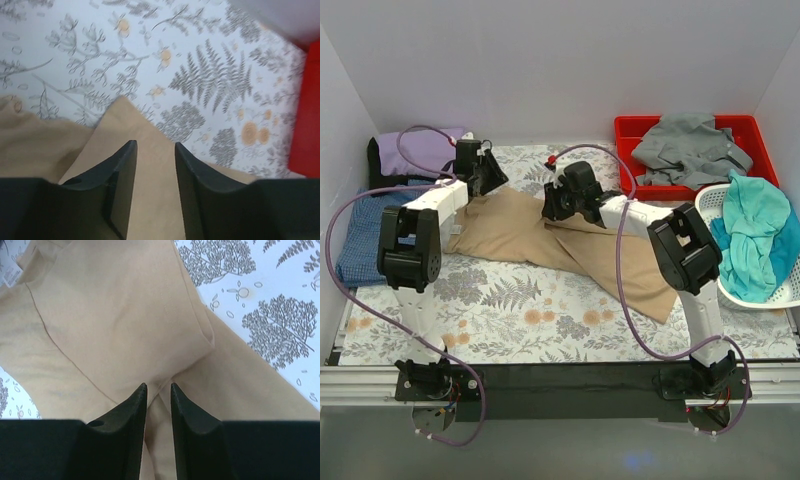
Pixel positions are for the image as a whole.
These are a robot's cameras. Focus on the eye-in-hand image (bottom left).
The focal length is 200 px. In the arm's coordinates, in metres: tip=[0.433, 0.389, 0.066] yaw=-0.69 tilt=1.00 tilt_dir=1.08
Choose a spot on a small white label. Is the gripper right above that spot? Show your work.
Small white label: pixel (10, 271)
Going straight down, the gripper lands at: (170, 386)
Gap right in the picture ~ -0.228 m
Gap up in the picture ~ 0.155 m
Picture right, in the arm's axes = (cos(yaw), sin(yaw)) = (cos(-0.69), sin(-0.69)) = (0.771, -0.637)
Picture up, in the arm's axes = (-sin(yaw), cos(yaw)) = (0.637, 0.771)
Move = gap right * picture right + gap up * picture up = -0.228 * (0.771, -0.637) + 0.155 * (0.637, 0.771) = (-0.077, 0.265) m
New position = tip + move = (0.433, 0.389) + (-0.077, 0.265) = (0.356, 0.654) m
Distance to move = sqrt((-0.077)**2 + 0.265**2) = 0.276 m
Lined up (within 0.02 m)? 0.276 >= 0.02, so no
